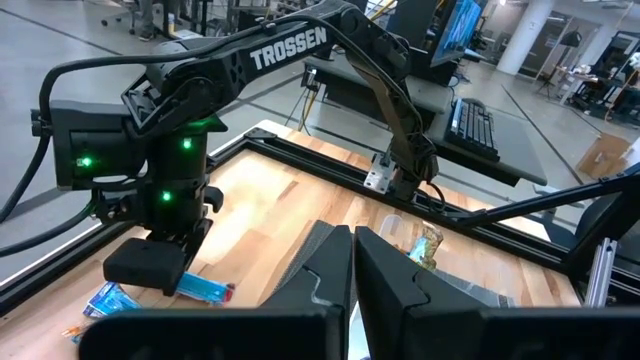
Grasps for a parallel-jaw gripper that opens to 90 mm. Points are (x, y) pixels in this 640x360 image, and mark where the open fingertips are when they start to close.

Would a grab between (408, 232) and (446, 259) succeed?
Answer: Yes

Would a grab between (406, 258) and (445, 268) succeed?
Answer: No

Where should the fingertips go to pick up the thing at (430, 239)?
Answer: [[409, 241], [438, 259]]

